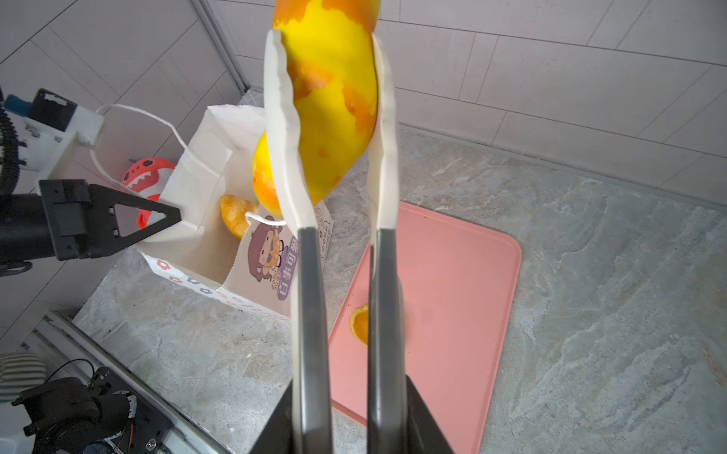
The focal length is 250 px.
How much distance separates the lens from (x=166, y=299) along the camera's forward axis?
547mm

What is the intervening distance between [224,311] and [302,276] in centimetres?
51.9

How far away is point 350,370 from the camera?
0.44m

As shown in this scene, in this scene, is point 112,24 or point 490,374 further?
point 112,24

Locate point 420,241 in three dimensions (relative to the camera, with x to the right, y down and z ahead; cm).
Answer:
(13.9, -0.7, 50.6)

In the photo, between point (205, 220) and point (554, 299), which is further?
point (554, 299)

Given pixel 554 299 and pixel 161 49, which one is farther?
pixel 161 49

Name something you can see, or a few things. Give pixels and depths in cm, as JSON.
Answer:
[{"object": "long yellow-orange loaf", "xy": [334, 98], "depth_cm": 10.0}, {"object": "small tart", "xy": [360, 324], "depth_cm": 41.2}]

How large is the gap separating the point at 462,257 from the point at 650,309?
290 mm

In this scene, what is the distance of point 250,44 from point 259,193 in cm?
74.7

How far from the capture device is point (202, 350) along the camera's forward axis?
49.6 cm

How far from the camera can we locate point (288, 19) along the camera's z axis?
99mm

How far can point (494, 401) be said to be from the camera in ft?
1.30

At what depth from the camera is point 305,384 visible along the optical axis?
0.208 feet

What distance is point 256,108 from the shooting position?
330 millimetres

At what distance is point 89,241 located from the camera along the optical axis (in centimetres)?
24.8

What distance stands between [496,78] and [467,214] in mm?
238

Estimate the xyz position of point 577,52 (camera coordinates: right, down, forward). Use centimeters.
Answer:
(34.8, -27.8, 39.3)
